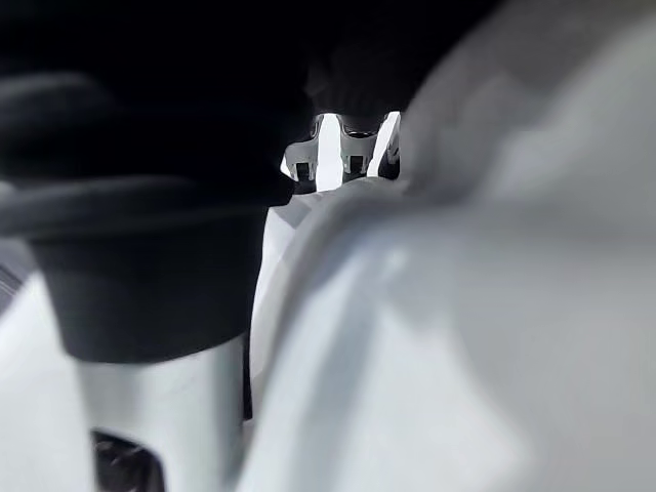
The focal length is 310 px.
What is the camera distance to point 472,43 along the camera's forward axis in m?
0.064

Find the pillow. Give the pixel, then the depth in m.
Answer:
[461, 308], 0.065 m

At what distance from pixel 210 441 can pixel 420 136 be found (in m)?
0.104

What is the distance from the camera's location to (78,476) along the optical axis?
12.4 cm

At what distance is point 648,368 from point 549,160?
1.86 inches

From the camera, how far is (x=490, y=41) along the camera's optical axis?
6.2cm

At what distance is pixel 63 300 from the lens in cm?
5.3

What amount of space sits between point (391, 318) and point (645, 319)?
5.3 cm

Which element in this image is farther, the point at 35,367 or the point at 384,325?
the point at 35,367

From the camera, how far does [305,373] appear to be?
0.070 metres

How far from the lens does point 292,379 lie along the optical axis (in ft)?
0.226

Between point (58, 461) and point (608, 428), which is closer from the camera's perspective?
point (608, 428)

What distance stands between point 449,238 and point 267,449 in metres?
0.066

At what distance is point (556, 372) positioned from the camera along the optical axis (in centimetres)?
8.5

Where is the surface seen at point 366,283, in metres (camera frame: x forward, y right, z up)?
(0.066, 0.010, -0.005)

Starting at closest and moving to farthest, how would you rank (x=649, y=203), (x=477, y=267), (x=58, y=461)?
(x=649, y=203), (x=477, y=267), (x=58, y=461)

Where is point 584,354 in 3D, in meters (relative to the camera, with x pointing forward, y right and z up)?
(0.083, 0.072, -0.026)

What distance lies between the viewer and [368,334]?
0.208 feet
